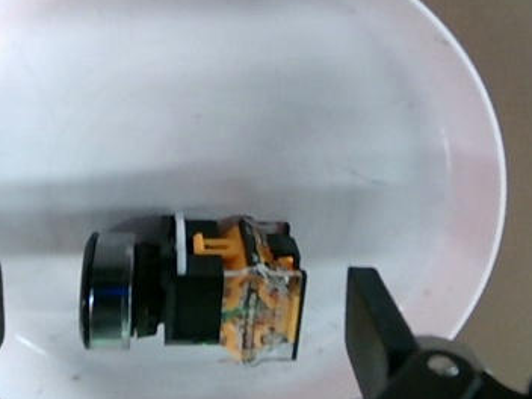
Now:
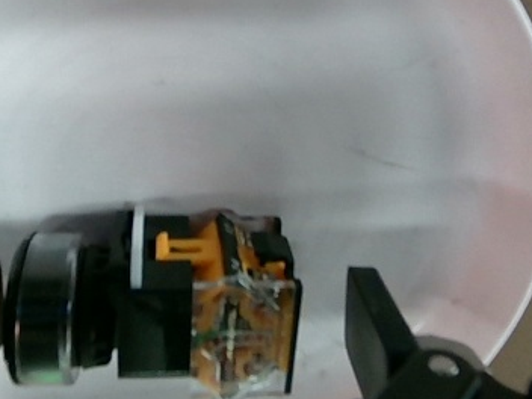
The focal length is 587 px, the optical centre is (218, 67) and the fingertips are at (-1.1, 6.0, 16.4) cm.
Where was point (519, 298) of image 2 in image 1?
[475, 289]
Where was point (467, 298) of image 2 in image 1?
[436, 290]
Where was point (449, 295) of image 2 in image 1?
[422, 287]
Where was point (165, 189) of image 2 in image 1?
[199, 198]
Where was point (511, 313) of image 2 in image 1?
[469, 301]
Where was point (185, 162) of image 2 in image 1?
[214, 176]
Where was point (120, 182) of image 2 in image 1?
[164, 191]
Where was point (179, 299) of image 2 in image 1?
[212, 284]
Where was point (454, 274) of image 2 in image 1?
[425, 270]
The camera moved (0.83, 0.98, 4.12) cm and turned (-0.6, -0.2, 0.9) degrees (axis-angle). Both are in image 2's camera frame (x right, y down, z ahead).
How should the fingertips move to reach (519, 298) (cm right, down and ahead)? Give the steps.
In image 1: (475, 289)
Lens distortion: small
Without the rotation = (475, 289) rotated by (0.6, 0.2, -0.9) degrees = (480, 278)
Disparity in x = 480 - 519 = -39 px
Pixels from centre = 480 - 218 = 262 px
Depth = (focal length * move right - pixels from centre * move ahead) / disparity = (587 * 0.83 - 262 * 4.12) / (-39) = (487.21 - 1079.44) / (-39) = -592.23 / (-39) = 15.2 cm
Right of the camera: about 7.9 cm
Down from the camera: about 6.1 cm
From the fingertips = (right, down, depth) - fingertips = (7.9, 6.1, 15.2) - (-1.1, 6.0, 16.4) = (9.0, 0.1, -1.2) cm
Is that point where the fingertips would close? no
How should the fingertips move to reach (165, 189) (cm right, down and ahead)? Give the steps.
In image 1: (199, 198)
Lens distortion: small
Without the rotation = (199, 198) rotated by (0.6, 0.2, -0.9) degrees = (203, 192)
Disparity in x = 203 - 165 = 38 px
Pixels from centre = 203 - 218 = -15 px
Depth = (focal length * move right - pixels from centre * move ahead) / disparity = (587 * 0.83 - (-15) * 4.12) / 38 = (487.21 - (-61.8)) / 38 = 549.01 / 38 = 14.4 cm
Right of the camera = (x - centre x) * depth / focal length = (165 - 218) * 14.4 / 587 = -1.3 cm
Down from the camera = (y - centre y) * depth / focal length = (189 - 67) * 14.4 / 587 = 3.0 cm
From the fingertips = (right, down, depth) - fingertips = (-1.3, 3.0, 14.4) - (-1.1, 6.0, 16.4) = (-0.2, -3.0, -2.0) cm
Is that point where the fingertips would close? no
